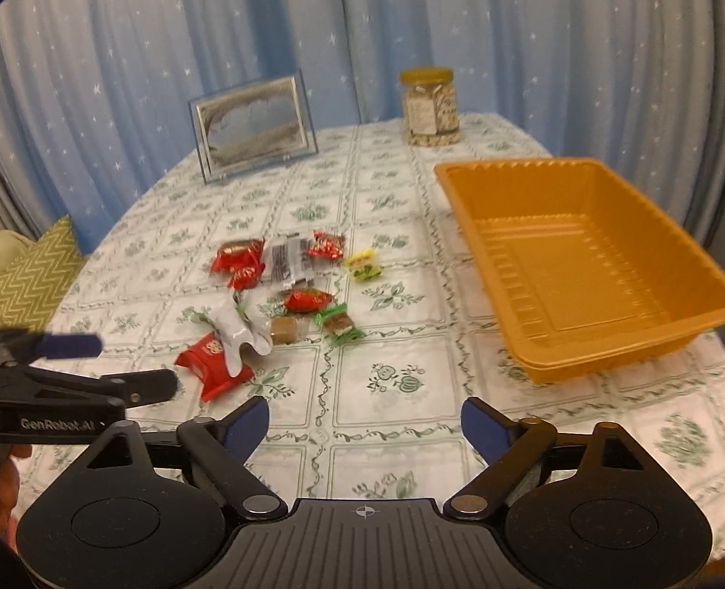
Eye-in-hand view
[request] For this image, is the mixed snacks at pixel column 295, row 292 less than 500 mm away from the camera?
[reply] Yep.
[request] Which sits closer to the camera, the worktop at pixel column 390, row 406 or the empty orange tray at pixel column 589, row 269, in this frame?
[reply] The worktop.
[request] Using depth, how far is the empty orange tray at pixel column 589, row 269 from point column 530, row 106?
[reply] Approx. 742 mm.
